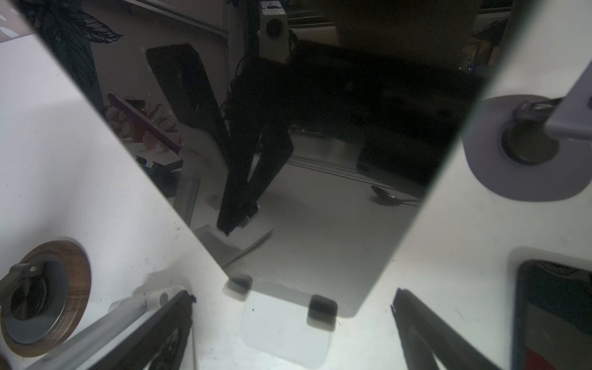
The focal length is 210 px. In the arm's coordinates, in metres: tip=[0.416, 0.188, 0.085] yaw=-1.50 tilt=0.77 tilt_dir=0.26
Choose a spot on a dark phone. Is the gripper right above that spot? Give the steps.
Dark phone: pixel (541, 278)
Going straight down, the gripper lands at: (309, 277)
Error right in the image ~ 0.151 m
Error up in the image ~ 0.002 m
Image right, in the arm's axes = (cos(yaw), sin(yaw)) = (cos(-1.50), sin(-1.50)) = (0.071, -0.997)
Image up, in the arm's axes = (-sin(yaw), cos(yaw)) = (0.997, 0.071)
Move = error right * image right + error up * image up = 0.151 * (0.071, -0.997) + 0.002 * (0.997, 0.071) = (0.013, -0.150) m
Target = tip + move = (0.416, 0.188) + (0.013, -0.150) = (0.429, 0.038) m
Distance to move = sqrt(0.013**2 + (-0.150)**2) = 0.151 m
Lined up (within 0.02 m)? 0.151 >= 0.02, so no
